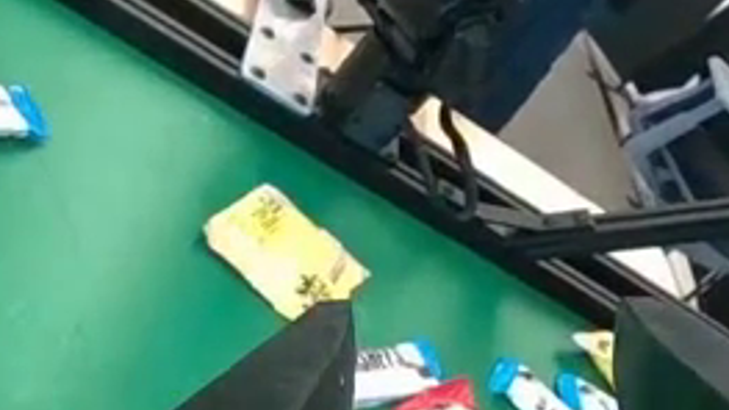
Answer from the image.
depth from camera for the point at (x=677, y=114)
Somewhere near 2265 mm.
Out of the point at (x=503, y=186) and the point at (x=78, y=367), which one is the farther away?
the point at (x=503, y=186)
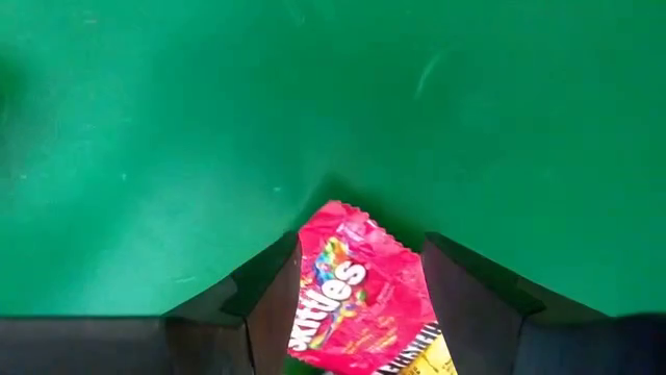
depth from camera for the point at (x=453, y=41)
Somewhere near 99 mm.
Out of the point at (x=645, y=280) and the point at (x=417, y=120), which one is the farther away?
the point at (x=645, y=280)
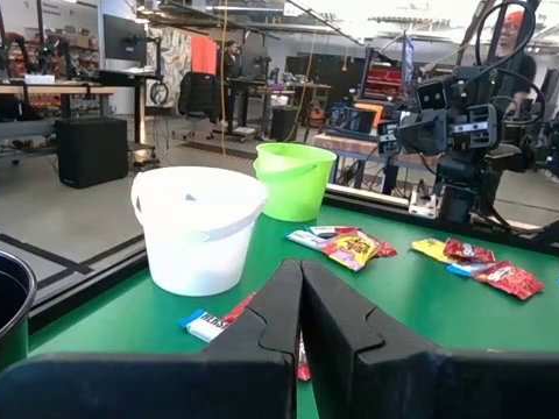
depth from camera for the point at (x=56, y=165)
Somewhere near 3846 mm.
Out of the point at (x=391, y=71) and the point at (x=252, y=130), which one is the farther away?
the point at (x=252, y=130)
